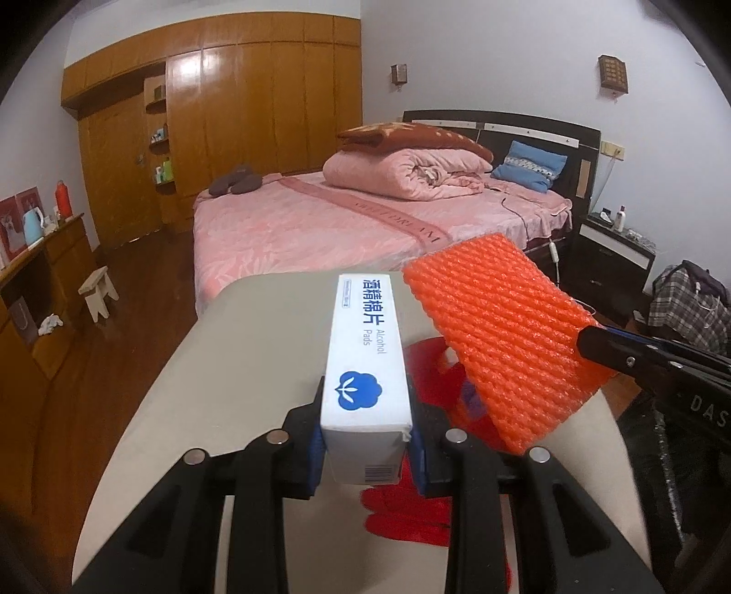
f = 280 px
1. Checking: how far is the pink bed at [343, 220] from my camera right now? Answer in a sentence.
The depth is 88.7 centimetres.
2. Depth to the red bag at [411, 512], please. Tell me briefly.
Looks like 16.9 centimetres.
3. Which is further into the scene, the spot at [266, 213] or the beige table at [238, 347]? Tell me briefly.
Looks like the spot at [266, 213].
